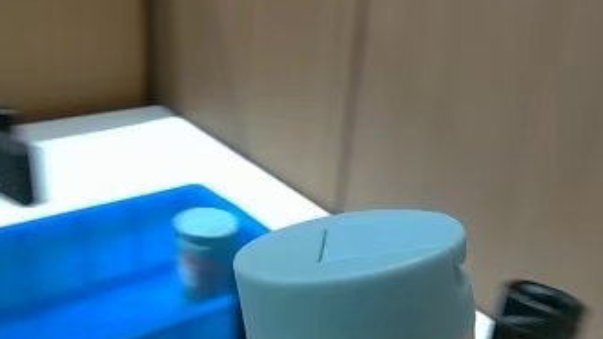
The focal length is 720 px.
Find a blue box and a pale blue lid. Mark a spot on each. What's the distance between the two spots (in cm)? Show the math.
Blue box: pixel (75, 332), depth ≈ 55.9 cm
Pale blue lid: pixel (350, 296), depth ≈ 12.1 cm
Difference in the image plane ≈ 23.1 cm
Depth difference = 55.9 − 12.1 = 43.8 cm
Total distance = √(difference in the image plane² + depth difference²) = √(23.1² + 43.8²) = 49.5 cm
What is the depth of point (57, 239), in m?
0.567
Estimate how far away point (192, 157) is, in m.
0.860
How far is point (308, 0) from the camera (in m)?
0.715
